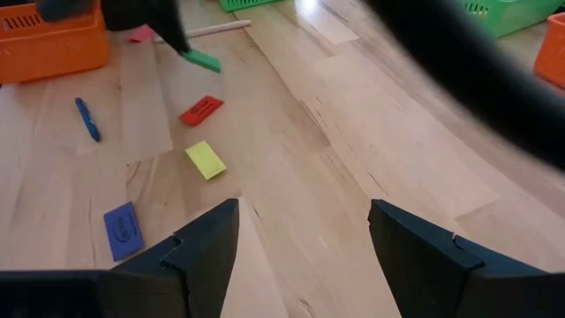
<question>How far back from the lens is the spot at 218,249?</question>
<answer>8cm.</answer>
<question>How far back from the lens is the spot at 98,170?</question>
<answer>27cm.</answer>
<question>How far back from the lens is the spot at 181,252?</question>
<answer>6cm.</answer>
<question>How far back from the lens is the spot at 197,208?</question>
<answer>23cm.</answer>
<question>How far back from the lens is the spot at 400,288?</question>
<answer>8cm.</answer>
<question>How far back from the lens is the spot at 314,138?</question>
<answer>28cm.</answer>
